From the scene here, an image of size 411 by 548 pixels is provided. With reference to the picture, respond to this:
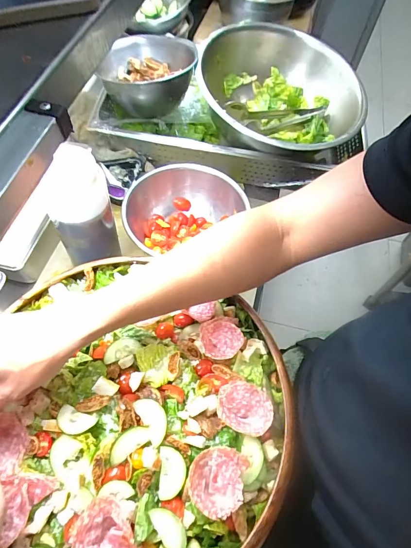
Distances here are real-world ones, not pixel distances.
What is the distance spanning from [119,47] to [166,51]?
9.7cm

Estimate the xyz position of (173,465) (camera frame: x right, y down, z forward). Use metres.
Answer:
(-0.032, 0.194, 0.352)

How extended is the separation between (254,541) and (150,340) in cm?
22.1

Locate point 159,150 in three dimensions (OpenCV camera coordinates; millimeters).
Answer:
(-87, -232, 653)

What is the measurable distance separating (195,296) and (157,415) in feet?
0.43

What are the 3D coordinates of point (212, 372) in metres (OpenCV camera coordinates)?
(0.008, 0.116, 0.409)

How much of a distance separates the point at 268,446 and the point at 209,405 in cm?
7.6

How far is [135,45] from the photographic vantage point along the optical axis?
683mm

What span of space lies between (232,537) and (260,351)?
18.7 cm

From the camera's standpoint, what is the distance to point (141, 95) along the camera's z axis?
0.62m

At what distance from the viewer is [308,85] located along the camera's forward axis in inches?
28.81

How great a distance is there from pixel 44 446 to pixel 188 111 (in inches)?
25.59

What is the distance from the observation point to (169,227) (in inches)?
24.04

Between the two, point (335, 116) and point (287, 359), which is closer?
point (287, 359)

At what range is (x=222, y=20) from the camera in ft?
3.15

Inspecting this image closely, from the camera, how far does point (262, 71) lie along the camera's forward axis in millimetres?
807

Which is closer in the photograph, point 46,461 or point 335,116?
point 46,461

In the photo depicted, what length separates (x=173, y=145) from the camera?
638 mm

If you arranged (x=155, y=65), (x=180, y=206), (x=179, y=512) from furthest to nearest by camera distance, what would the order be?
(x=155, y=65) > (x=180, y=206) > (x=179, y=512)

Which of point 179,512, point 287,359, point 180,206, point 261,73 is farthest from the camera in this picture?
point 261,73

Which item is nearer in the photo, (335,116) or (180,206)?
(180,206)

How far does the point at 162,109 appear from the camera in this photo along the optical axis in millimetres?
659

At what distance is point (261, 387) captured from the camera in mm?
391
